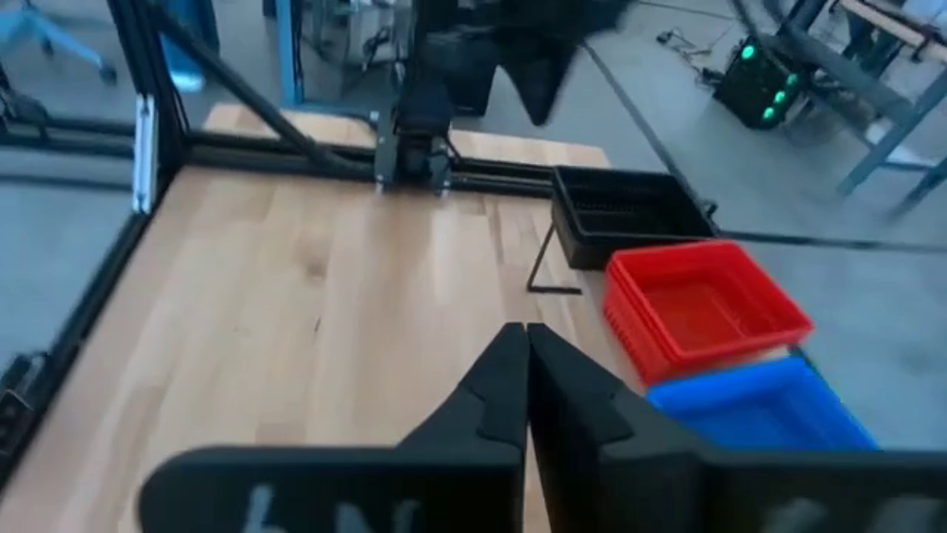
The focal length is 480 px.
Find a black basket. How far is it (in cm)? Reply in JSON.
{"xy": [623, 209], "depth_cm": 58.4}
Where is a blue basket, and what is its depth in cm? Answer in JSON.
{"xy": [764, 406], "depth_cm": 40.3}
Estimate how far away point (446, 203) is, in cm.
78.0
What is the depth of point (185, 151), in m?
0.718
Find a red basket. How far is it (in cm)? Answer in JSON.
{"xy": [702, 311], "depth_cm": 47.7}
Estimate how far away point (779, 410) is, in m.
0.395
